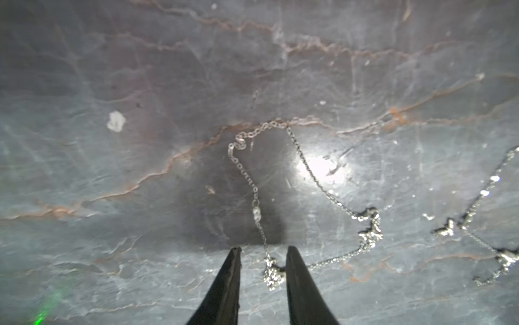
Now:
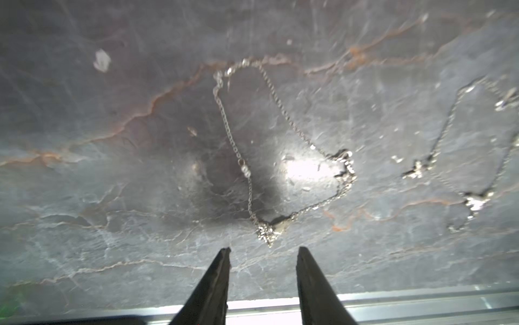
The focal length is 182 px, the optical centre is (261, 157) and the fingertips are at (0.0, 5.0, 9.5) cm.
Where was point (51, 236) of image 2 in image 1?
[64, 281]
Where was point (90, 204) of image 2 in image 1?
[102, 254]
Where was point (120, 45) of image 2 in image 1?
[136, 105]
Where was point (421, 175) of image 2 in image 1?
[453, 233]
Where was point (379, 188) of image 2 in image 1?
[404, 243]
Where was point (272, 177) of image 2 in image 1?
[292, 232]
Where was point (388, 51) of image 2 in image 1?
[434, 111]
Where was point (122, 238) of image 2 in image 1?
[135, 283]
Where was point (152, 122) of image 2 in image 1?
[168, 181]
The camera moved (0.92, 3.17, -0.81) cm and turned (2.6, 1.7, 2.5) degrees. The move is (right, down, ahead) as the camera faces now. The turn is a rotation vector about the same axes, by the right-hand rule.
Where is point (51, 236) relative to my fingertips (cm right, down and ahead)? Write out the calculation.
Match in image 1: (64, 281)
Lens distortion: small
Corrected for the turn = (64, 281) rotated by (-2.6, -1.7, -2.5) degrees = (51, 307)
Parallax in y = 307 − 236 = 71 px
Pixels from centre = 307 − 157 = 150 px
Depth = (focal length × move down − pixels from centre × move ahead) / parallax = (182 × 3.17 − 150 × (-0.81)) / 71 = (576.94 − (-121.5)) / 71 = 698.44 / 71 = 9.8 cm
Right of the camera ≈ -11.3 cm
Down from the camera ≈ 4.0 cm
Offset = (right, down, depth) − fingertips = (-11.3, 4.0, 9.8) − (0.0, 5.0, 9.5) = (-11.3, -1.0, 0.3) cm
Between the fingers? no
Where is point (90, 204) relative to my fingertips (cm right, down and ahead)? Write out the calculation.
Match in image 1: (102, 254)
Lens distortion: small
Corrected for the turn = (102, 254) rotated by (-2.6, -1.7, -2.5) degrees = (93, 275)
Parallax in y = 275 − 204 = 71 px
Pixels from centre = 275 − 157 = 118 px
Depth = (focal length × move down − pixels from centre × move ahead) / parallax = (182 × 3.17 − 118 × (-0.81)) / 71 = (576.94 − (-95.58)) / 71 = 672.52 / 71 = 9.5 cm
Right of the camera ≈ -9.0 cm
Down from the camera ≈ 2.3 cm
Offset = (right, down, depth) − fingertips = (-9.0, 2.3, 9.5) − (0.0, 5.0, 9.5) = (-9.0, -2.7, 0.0) cm
Between the fingers? no
